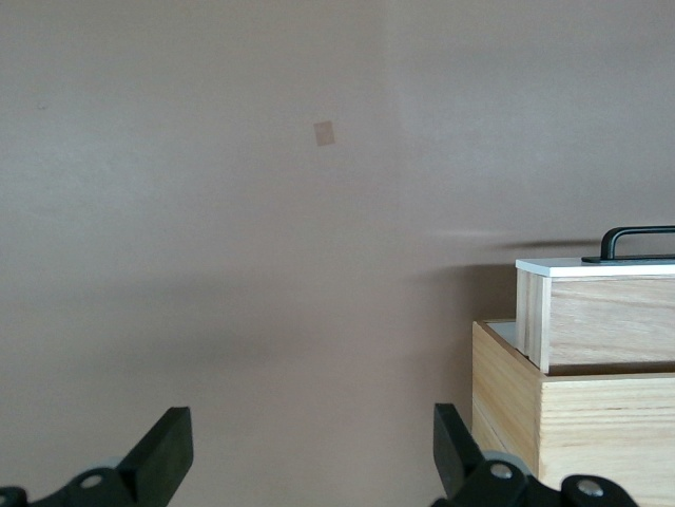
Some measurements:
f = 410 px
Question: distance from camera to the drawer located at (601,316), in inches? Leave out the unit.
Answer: 16.1

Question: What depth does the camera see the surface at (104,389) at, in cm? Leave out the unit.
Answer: 59.8

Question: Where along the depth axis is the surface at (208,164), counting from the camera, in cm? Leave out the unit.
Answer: 55.2

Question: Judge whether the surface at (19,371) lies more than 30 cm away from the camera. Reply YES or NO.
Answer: YES

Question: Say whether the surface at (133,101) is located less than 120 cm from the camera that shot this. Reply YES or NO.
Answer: YES

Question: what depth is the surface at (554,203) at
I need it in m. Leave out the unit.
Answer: 0.556

